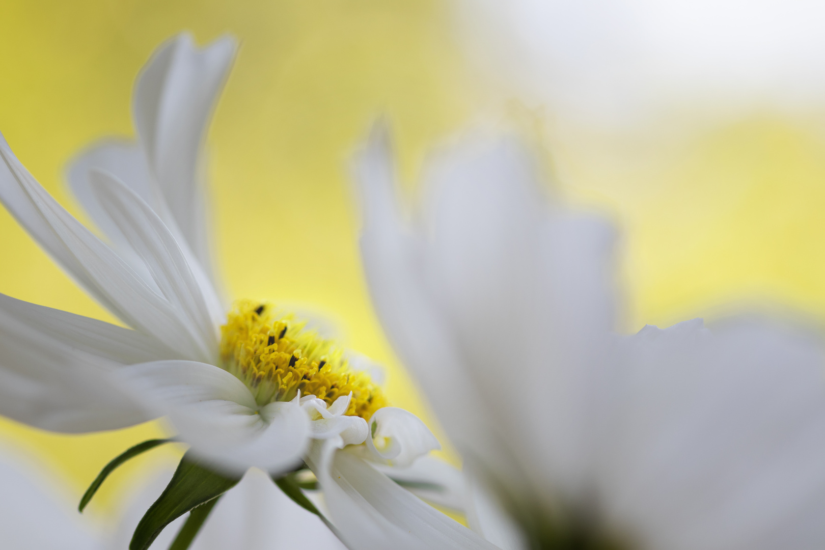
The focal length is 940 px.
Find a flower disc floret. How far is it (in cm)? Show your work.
Location: (291, 359)
Endpoints: (222, 327), (385, 406)
Span in pixels = √((385 - 222)² + (406 - 327)²) = 181 px
Actual span ≈ 1.6 cm
Distance from the camera = focal length × actual span / span in pixels = 940 × 1.6 / 181 = 8.3 cm
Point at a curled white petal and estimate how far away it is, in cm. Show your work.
Location: (220, 415)
Endpoints: (123, 367), (301, 454)
Span in pixels = √((301 - 123)² + (454 - 367)²) = 198 px
Actual span ≈ 1.3 cm
Distance from the camera = focal length × actual span / span in pixels = 940 × 1.3 / 198 = 6.2 cm
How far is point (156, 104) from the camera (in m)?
0.084
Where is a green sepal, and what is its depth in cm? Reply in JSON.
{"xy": [114, 465], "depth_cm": 7.5}
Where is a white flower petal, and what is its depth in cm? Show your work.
Location: (412, 298)
Endpoints: (360, 155), (466, 447)
Span in pixels = √((466 - 360)² + (447 - 155)²) = 311 px
Actual span ≈ 2.7 cm
Distance from the camera = focal length × actual span / span in pixels = 940 × 2.7 / 311 = 8.2 cm
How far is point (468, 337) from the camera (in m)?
0.077
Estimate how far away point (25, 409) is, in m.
0.061
